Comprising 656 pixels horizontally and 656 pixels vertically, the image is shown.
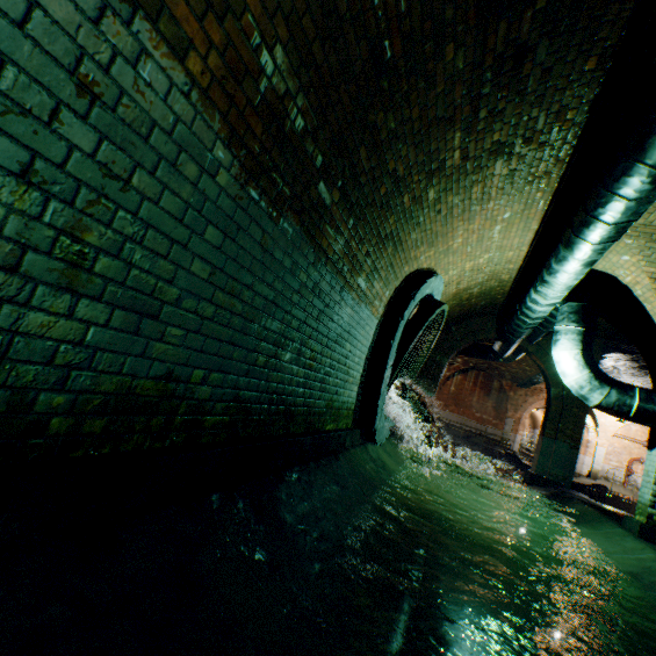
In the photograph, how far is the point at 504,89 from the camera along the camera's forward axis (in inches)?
143

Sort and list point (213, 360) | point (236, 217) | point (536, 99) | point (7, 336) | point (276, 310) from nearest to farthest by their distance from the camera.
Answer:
point (7, 336) < point (236, 217) < point (213, 360) < point (276, 310) < point (536, 99)

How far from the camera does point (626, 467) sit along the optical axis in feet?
73.2

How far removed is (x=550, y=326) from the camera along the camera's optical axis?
9.37 meters

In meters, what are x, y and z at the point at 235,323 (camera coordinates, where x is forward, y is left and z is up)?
(2.31, 0.58, 0.03)

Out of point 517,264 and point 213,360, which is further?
point 517,264

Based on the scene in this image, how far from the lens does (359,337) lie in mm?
4925

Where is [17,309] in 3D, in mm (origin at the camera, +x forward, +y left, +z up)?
(1191, 1018, 61)

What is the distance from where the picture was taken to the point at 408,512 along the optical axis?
174 inches

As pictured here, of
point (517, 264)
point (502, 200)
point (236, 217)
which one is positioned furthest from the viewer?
point (517, 264)

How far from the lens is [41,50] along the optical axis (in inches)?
41.7

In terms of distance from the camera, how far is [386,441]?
7857 millimetres

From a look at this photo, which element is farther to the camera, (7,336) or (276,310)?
(276,310)

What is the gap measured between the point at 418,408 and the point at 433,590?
9.36m

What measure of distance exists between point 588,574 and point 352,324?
401 cm

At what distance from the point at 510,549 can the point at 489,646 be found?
272 cm

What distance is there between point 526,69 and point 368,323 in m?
3.14

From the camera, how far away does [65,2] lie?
108 centimetres

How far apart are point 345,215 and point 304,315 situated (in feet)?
3.23

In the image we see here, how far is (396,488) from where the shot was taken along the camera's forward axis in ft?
17.3

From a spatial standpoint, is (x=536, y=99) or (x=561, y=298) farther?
(x=561, y=298)

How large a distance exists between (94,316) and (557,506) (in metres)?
9.91

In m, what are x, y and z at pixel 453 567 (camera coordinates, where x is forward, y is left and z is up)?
(3.66, -1.21, -2.31)
